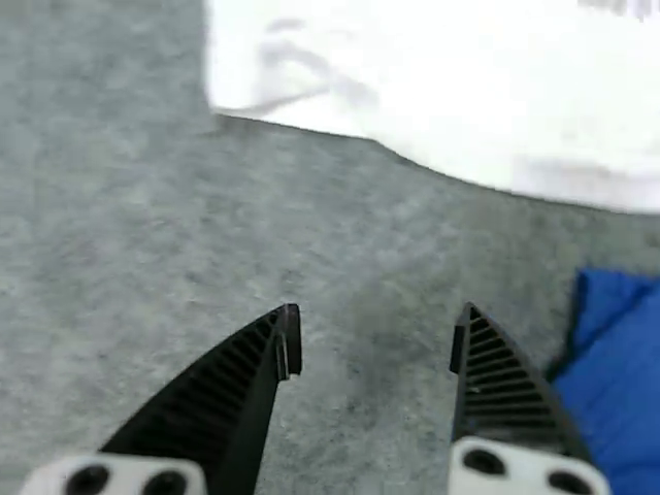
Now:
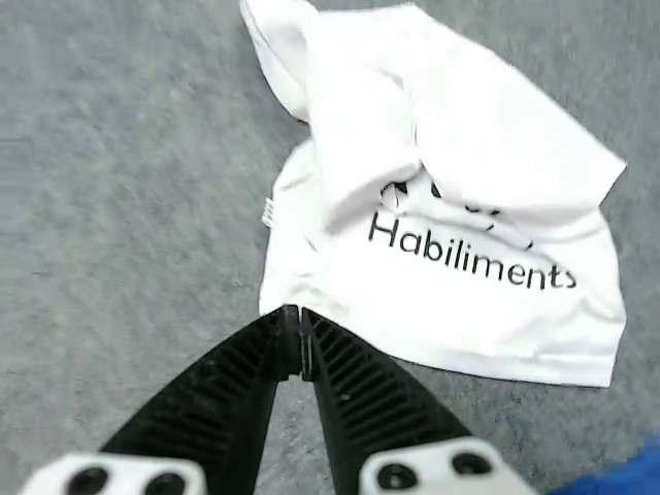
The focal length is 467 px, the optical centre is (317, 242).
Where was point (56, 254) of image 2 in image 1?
out of view
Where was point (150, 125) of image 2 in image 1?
out of view
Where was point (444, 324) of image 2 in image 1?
[529, 106]
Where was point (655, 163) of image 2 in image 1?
out of view
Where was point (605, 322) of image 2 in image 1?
out of view
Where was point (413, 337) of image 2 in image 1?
[468, 132]
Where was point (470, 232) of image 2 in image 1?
out of view
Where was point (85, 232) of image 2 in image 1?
out of view
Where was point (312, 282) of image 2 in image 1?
[284, 28]
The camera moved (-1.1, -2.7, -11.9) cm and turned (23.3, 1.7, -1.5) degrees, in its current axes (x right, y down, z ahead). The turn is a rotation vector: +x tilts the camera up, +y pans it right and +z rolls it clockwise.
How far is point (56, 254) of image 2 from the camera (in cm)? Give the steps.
Match in image 1: out of view, so can't triangulate
Estimated depth ~ 27.0 cm
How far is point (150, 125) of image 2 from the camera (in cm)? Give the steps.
Match in image 1: out of view, so can't triangulate
Estimated depth ~ 28.6 cm
